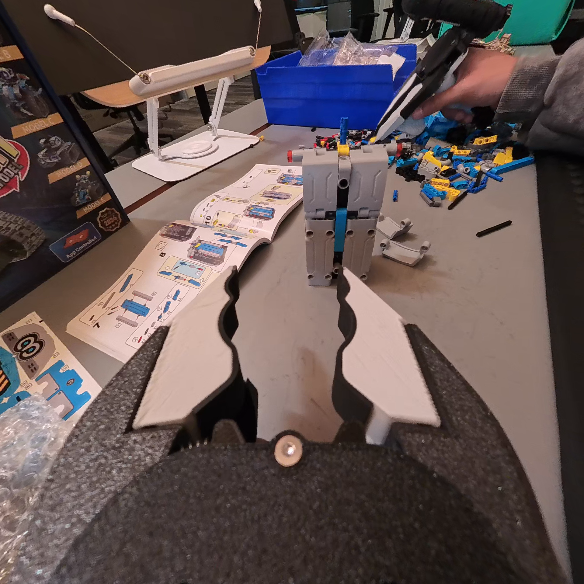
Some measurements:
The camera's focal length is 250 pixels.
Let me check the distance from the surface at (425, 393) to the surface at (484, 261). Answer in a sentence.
Measured point to point, the surface at (425, 393) and the surface at (484, 261) are 24.0 cm apart.

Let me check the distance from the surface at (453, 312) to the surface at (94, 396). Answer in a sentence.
Measured point to point, the surface at (453, 312) and the surface at (94, 396) are 29.6 cm apart.

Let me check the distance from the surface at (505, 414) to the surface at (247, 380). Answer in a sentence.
Measured point to point, the surface at (505, 414) and the surface at (247, 380) are 17.3 cm apart.

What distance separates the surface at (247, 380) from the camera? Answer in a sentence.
The picture puts the surface at (247, 380) at a depth of 18.5 cm.

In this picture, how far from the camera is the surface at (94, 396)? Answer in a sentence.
The distance between the camera and the surface at (94, 396) comes out to 18.8 cm.

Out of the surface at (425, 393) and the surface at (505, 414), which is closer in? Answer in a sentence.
The nearer to the camera, of the surface at (425, 393) and the surface at (505, 414), is the surface at (425, 393).

